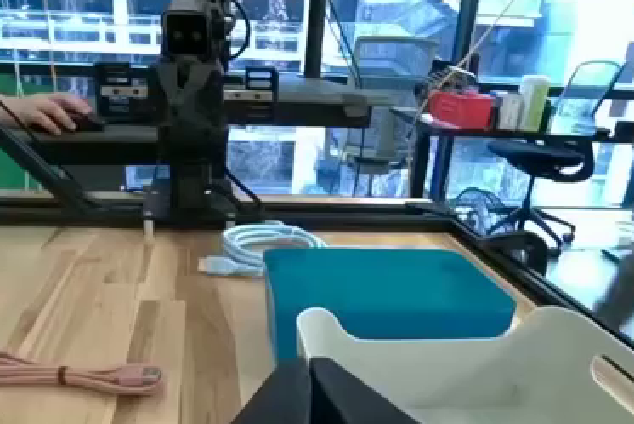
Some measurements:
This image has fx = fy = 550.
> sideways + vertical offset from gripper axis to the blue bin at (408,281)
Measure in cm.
To line the gripper up with the blue bin at (408,281) in its own frame, it should move 12.4 cm to the right and 12.1 cm down.
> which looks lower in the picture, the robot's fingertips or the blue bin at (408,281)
The robot's fingertips are lower in the picture.
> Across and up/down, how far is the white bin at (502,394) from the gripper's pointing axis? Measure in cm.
Shift 15.9 cm to the right and 15.3 cm down.
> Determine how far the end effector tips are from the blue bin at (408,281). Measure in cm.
Close to 41.9 cm.
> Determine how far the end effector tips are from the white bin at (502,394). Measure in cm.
Close to 32.7 cm.
